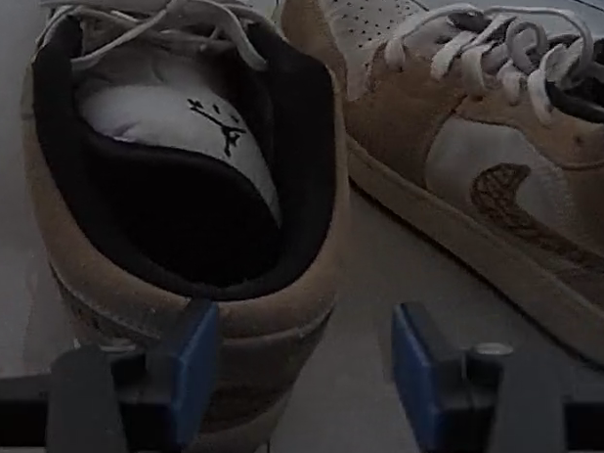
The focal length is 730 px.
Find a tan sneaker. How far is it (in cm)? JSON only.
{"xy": [559, 161], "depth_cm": 26.8}
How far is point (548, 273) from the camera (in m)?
0.29
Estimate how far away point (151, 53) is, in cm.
22.7
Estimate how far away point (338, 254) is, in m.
0.20
